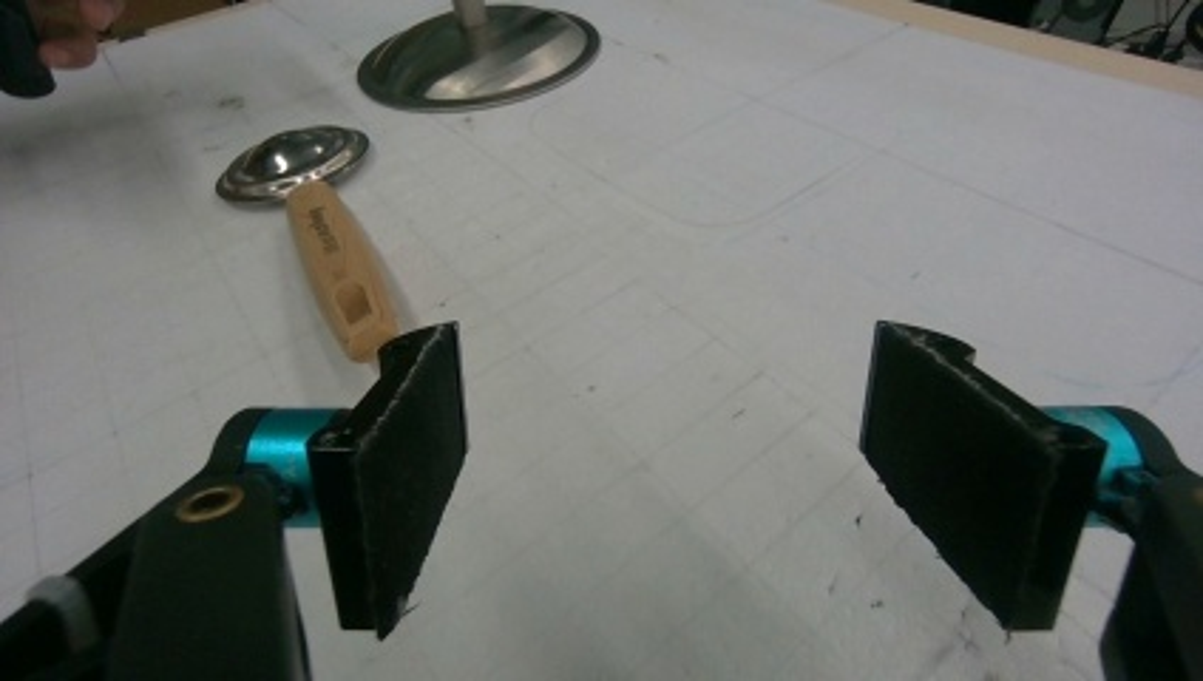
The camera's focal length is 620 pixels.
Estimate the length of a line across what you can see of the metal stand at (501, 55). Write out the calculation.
True size ≈ 14.3 cm
Edge pixels: (367, 55), (594, 55)
Size in the image = 594 - 367 = 227 px
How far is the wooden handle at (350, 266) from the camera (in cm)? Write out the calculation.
True size ≈ 2.3 cm
Edge pixels: (310, 282), (376, 257)
Size in the image = sqrt((376 - 310)^2 + (282 - 257)^2) = 71 px
Distance = focal length * true size / size in the image = 620 * 2.3 / 71 = 20.1 cm
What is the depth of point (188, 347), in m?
0.217
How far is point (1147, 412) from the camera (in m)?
0.158
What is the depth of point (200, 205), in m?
0.284
